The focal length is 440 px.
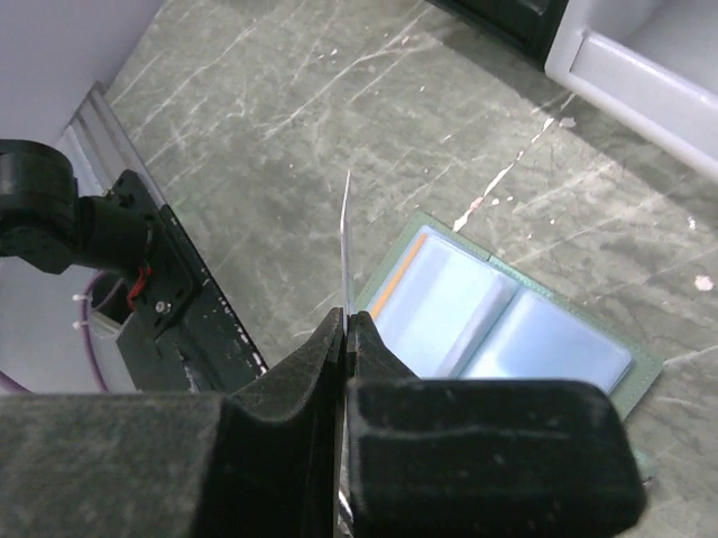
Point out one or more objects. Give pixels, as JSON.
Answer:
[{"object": "thin credit card", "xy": [346, 240]}]

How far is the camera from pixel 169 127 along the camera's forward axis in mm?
471

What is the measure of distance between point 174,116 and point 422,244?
0.34m

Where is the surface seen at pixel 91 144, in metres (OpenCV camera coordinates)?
(-0.348, -0.154, 0.551)

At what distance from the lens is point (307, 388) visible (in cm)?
8.4

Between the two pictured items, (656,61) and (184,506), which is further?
(656,61)

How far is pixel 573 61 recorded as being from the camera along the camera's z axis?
22.1 centimetres

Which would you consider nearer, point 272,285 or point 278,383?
point 278,383

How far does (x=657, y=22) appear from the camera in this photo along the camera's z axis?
23.7cm

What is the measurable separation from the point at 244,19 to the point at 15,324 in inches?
18.13

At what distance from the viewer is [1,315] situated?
1.855 feet

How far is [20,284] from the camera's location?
561 mm

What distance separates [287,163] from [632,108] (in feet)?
0.82

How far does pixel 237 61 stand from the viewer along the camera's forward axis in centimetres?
43.4

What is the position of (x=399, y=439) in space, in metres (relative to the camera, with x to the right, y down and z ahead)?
(0.002, 0.012, 0.032)

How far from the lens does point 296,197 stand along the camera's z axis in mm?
353

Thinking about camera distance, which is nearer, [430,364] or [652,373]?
[652,373]

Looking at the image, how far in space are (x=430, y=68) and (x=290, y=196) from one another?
0.471 feet
